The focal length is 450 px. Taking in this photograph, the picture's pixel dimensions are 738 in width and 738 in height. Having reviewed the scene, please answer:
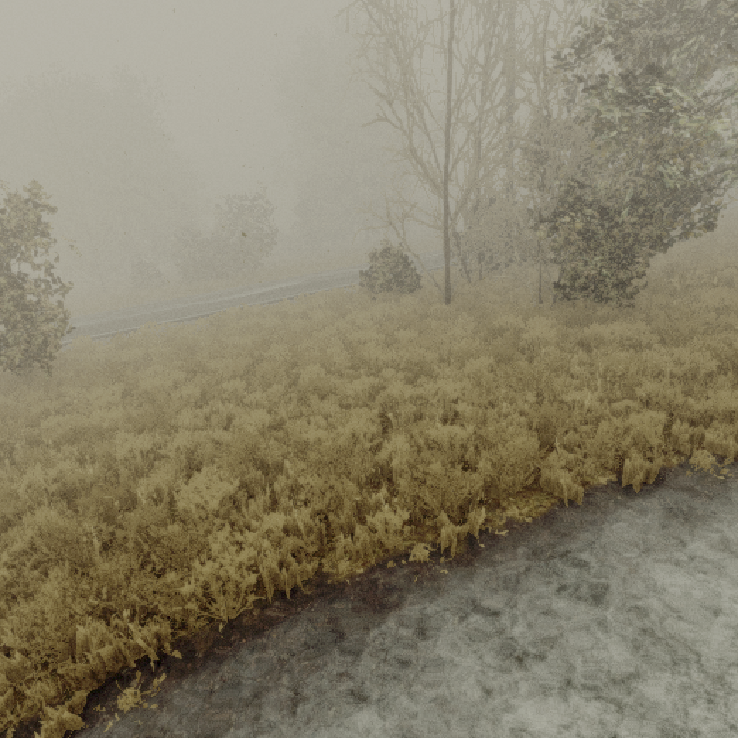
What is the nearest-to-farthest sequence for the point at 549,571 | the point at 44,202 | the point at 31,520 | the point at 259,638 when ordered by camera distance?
the point at 259,638
the point at 549,571
the point at 31,520
the point at 44,202

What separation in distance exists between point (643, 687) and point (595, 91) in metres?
9.68

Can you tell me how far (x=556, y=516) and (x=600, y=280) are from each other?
7.77 m

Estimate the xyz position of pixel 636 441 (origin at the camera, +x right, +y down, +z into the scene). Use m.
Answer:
(3.26, 0.88, 5.67)

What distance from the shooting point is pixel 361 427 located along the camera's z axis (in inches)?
248

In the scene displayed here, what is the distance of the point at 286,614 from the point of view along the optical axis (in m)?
4.15

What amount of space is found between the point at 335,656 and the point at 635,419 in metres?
4.35

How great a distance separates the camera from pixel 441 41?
1254cm

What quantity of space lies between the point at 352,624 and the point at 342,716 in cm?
72

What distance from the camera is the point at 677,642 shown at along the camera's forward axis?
3690 millimetres

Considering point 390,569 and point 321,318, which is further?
point 321,318

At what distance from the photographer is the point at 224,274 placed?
2963cm

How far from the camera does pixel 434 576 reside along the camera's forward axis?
14.5ft

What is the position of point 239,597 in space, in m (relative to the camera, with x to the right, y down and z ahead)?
(-1.25, 2.18, 4.34)

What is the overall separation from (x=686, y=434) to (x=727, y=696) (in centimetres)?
326

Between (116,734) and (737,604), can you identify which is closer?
(116,734)

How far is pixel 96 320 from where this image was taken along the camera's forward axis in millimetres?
19274

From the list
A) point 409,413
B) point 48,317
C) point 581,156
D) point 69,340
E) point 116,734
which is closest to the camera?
point 116,734

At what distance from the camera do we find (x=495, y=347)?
8.42 m

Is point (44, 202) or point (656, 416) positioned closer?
point (656, 416)

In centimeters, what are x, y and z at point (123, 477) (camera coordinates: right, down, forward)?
(-330, 144, 597)

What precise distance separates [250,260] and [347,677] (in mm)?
27999

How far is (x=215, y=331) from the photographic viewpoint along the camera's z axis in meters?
14.3
